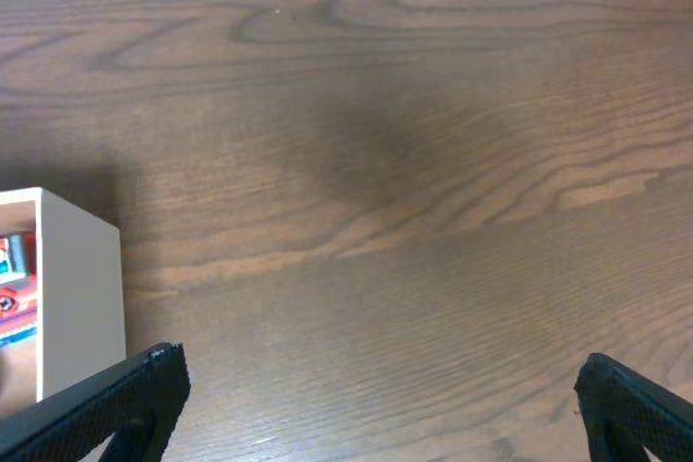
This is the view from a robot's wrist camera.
How much farther forward along the tool axis is the toy located at 4,277 than the fingertips?
157 mm
How far should the hand move laterally to line up with the toy located at 4,277?
245 mm left
